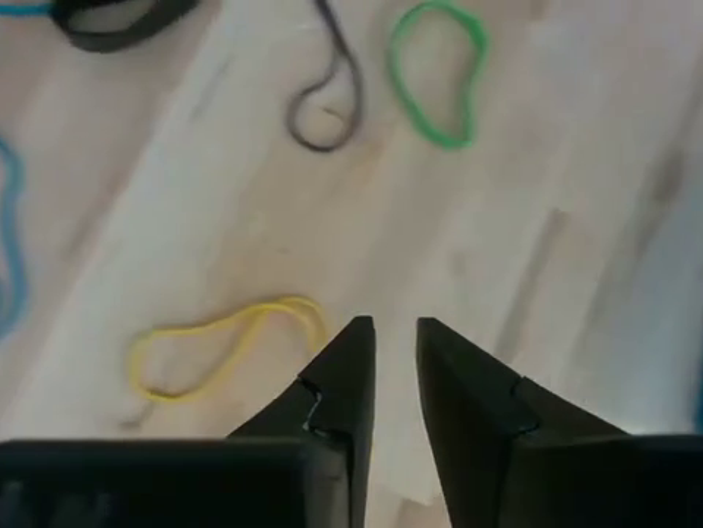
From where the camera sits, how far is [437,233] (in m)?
0.221

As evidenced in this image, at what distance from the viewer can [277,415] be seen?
0.208 feet

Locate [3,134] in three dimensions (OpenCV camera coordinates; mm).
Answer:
(-132, -49, 182)

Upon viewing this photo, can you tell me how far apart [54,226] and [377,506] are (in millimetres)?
180

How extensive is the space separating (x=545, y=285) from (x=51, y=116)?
0.228m

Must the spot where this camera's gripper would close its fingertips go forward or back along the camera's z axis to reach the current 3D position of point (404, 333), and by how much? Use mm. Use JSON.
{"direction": "forward", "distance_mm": 109}

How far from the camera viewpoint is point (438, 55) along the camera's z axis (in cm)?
22.1

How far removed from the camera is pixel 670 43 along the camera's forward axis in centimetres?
25.0

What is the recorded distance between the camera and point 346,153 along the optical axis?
0.211 m

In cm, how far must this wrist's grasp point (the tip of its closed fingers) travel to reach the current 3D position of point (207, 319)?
11.5

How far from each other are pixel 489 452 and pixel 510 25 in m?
0.224

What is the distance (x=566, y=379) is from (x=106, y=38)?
25.4 centimetres

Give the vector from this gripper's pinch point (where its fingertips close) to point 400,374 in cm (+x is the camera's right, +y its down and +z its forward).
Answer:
(1.0, 3.2, 10.8)

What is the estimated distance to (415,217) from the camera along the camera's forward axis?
219 millimetres

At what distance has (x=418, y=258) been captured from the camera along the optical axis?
0.219 m

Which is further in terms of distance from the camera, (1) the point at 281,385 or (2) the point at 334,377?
(1) the point at 281,385

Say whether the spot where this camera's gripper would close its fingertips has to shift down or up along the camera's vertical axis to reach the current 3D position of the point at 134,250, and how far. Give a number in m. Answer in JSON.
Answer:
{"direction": "up", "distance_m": 0.023}

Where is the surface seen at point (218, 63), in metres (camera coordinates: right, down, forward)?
(-0.055, -0.084, 0.199)

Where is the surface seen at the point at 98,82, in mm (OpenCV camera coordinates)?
(-100, -72, 189)

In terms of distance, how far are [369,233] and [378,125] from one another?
0.161ft

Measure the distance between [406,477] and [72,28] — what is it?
0.232 metres

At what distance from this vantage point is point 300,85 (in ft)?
0.678

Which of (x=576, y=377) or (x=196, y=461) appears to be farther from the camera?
(x=576, y=377)

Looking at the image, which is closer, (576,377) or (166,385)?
(166,385)

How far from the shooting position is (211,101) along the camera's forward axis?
0.198m

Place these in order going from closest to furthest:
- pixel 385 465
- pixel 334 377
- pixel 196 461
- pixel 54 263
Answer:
pixel 196 461, pixel 334 377, pixel 54 263, pixel 385 465

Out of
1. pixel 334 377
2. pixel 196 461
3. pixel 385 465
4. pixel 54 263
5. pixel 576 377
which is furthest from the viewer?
pixel 576 377
